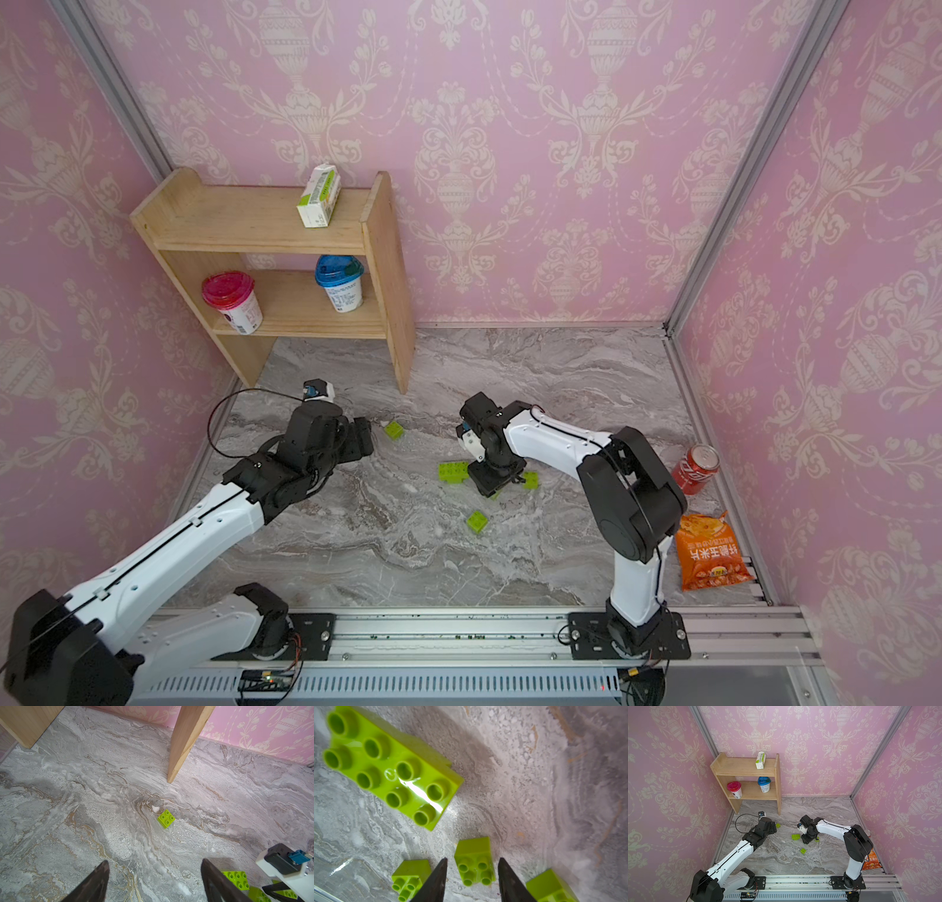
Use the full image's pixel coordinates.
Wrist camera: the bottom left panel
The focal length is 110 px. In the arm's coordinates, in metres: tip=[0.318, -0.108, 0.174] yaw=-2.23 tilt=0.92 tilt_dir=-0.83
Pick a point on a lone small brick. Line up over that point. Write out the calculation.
Lone small brick: at (166, 818)
Spot straight below the gripper: (138, 859)
Offset right in the image ≈ 0.059 m
Offset up in the image ≈ 0.084 m
Image right, in the arm's axes = (cos(yaw), sin(yaw)) = (cos(-2.23), sin(-2.23)) = (-0.612, -0.790)
Image up, in the arm's axes = (-sin(yaw), cos(yaw)) = (0.790, -0.612)
Move = offset right · image right + offset up · image up = 0.059 · (-0.612, -0.790) + 0.084 · (0.790, -0.612) = (0.030, -0.098) m
Goal = tip + move = (0.318, -0.108) + (0.030, -0.098) = (0.348, -0.206) m
Distance to move = √(0.030² + (-0.098)²) = 0.102 m
Lined up already (within 0.02 m)? 0.102 ≥ 0.02, so no
